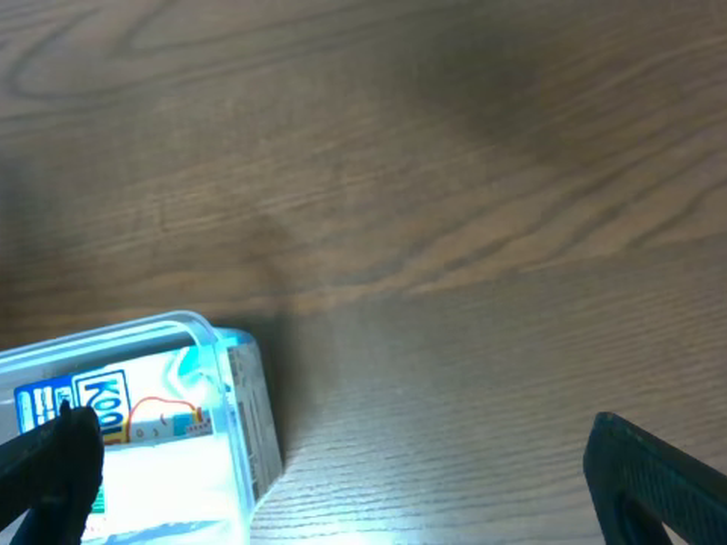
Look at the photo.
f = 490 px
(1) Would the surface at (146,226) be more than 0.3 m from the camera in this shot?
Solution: yes
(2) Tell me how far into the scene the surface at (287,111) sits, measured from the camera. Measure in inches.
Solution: 14.3 in
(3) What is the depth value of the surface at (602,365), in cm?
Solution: 31.1 cm
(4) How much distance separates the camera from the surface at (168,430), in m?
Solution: 0.319 m
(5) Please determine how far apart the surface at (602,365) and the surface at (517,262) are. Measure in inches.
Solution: 3.2 in
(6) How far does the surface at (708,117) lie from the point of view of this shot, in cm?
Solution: 31.5 cm
